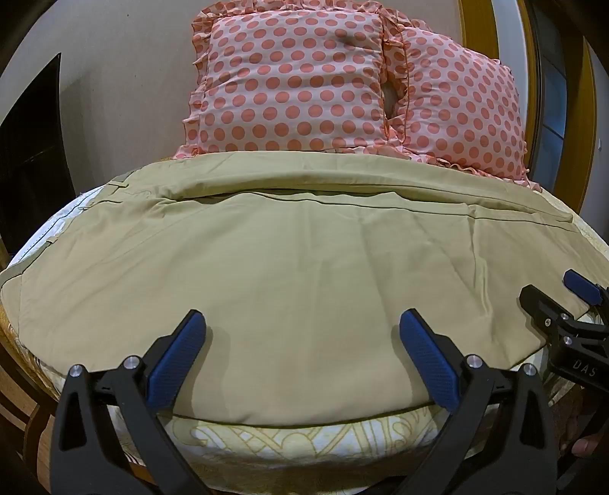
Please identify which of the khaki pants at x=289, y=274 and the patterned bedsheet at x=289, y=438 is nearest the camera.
the patterned bedsheet
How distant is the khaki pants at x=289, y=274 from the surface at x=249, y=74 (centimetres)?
45.5 centimeters
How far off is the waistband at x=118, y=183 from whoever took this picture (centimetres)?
32.6 centimeters
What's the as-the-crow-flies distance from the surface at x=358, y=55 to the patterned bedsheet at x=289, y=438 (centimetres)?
60.1 centimeters
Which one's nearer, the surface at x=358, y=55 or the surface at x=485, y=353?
the surface at x=485, y=353
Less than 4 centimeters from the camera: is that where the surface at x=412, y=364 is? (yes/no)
no
